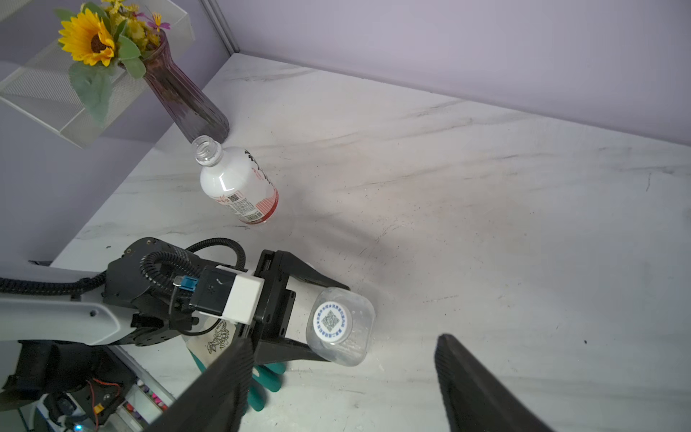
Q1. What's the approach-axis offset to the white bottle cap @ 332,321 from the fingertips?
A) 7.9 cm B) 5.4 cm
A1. A) 7.9 cm

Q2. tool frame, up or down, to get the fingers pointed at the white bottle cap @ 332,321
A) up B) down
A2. B) down

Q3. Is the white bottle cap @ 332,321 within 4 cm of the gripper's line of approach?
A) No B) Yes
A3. A) No

